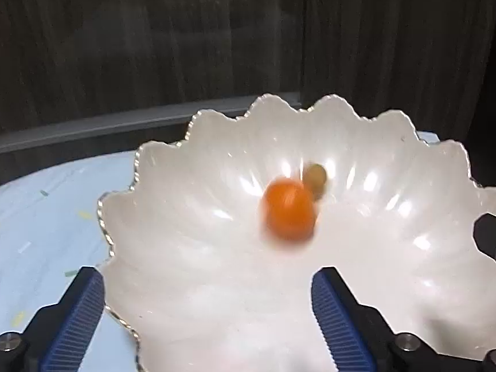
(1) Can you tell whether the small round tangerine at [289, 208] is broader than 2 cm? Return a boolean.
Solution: true
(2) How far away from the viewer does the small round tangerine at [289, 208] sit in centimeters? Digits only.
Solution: 25.2
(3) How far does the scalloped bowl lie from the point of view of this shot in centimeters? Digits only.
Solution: 23.5
